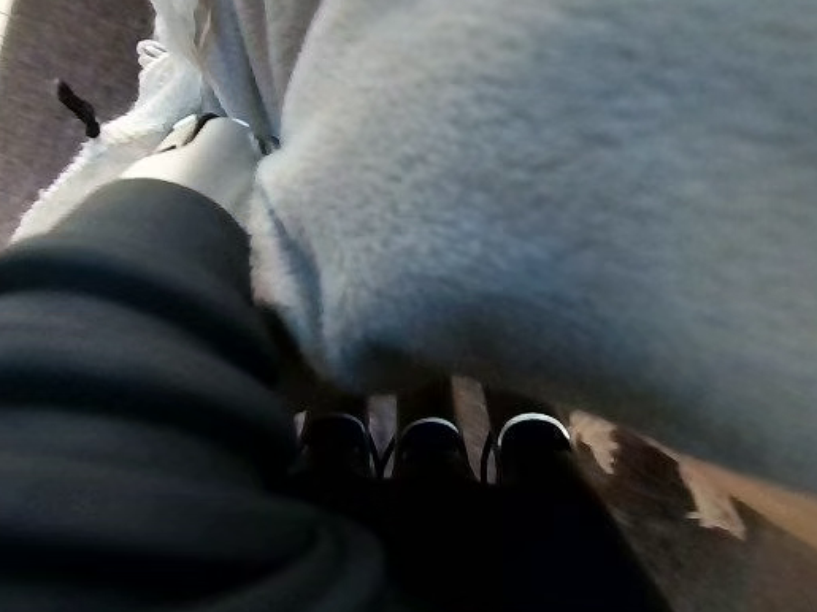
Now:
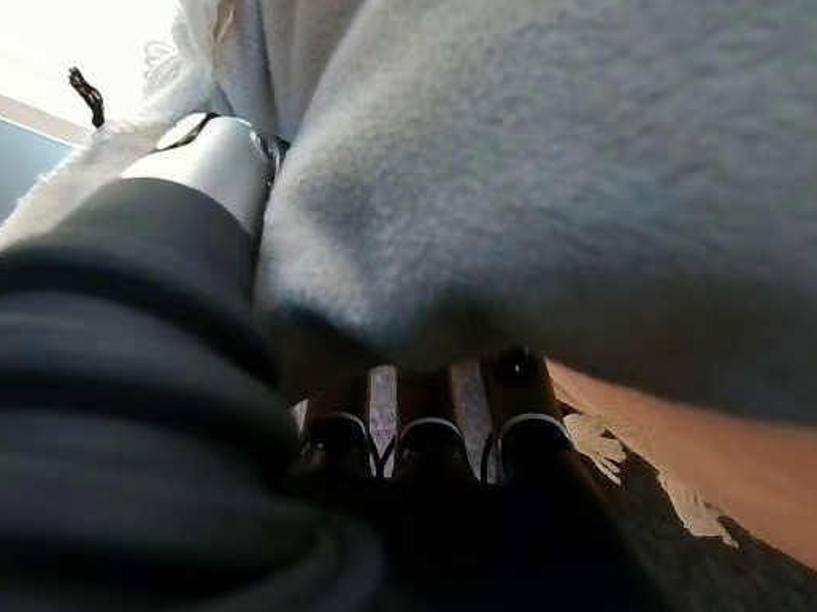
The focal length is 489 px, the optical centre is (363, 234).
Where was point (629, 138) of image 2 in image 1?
moved
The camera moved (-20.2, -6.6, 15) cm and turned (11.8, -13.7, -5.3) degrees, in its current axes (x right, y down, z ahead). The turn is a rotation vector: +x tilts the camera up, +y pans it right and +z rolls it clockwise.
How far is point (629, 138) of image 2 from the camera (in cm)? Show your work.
Match in image 1: it moved, so can't triangulate
Estimated depth ~ 4.7 cm
